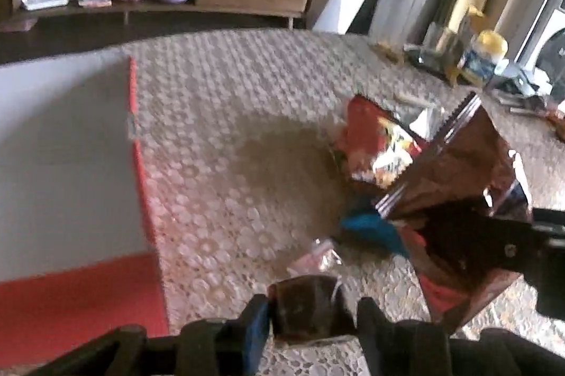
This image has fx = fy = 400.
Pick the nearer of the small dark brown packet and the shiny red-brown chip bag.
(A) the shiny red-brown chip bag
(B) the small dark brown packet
B
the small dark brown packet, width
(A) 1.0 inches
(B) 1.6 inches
A
